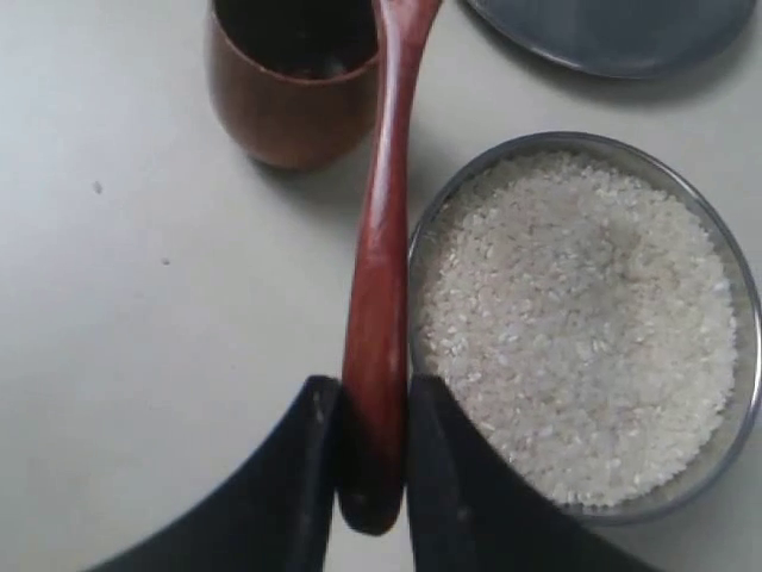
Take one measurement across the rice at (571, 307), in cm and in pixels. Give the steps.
Actual span ≈ 12.7 cm
Edge pixels: (457, 193), (705, 442)
Span in the image = √((705 − 457)² + (442 − 193)²) = 351 px
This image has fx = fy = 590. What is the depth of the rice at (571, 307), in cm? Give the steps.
Depth = focal length × actual span ÷ span in the image = 590 × 12.7 ÷ 351 = 21.3 cm
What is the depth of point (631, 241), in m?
0.234
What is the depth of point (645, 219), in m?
0.234
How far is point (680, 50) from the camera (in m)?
0.323
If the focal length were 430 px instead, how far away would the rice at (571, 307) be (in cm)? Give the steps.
Depth = focal length × actual span ÷ span in the image = 430 × 12.7 ÷ 351 = 15.6 cm
